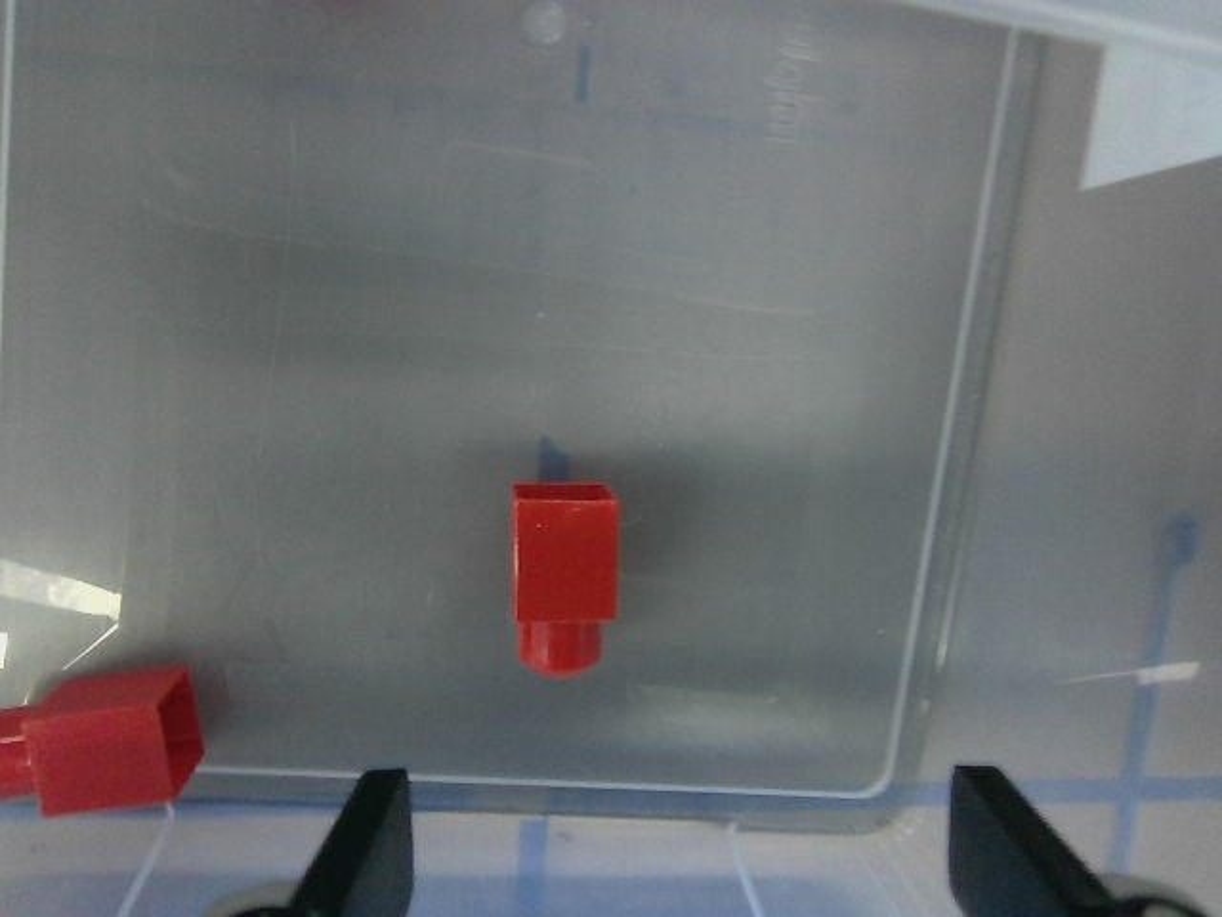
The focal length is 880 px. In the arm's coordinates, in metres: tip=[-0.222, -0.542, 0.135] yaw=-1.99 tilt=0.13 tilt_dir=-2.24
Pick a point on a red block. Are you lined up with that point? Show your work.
Red block: at (568, 602)
Where the gripper would land: (612, 607)
Error right in the image ≈ -0.014 m
Error up in the image ≈ 0.002 m
Image right, in the arm's axes = (cos(yaw), sin(yaw)) = (cos(-1.99), sin(-1.99)) = (-0.407, -0.913)
Image up, in the arm's axes = (-sin(yaw), cos(yaw)) = (0.913, -0.407)
Move = error right × image right + error up × image up = -0.014 × (-0.407, -0.913) + 0.002 × (0.913, -0.407) = (0.008, 0.012) m
Goal = tip + move = (-0.222, -0.542) + (0.008, 0.012) = (-0.214, -0.530) m
Distance to move = √(0.008² + 0.012²) = 0.014 m
Lined up (within 0.02 m)? 0.014 < 0.02, so yes
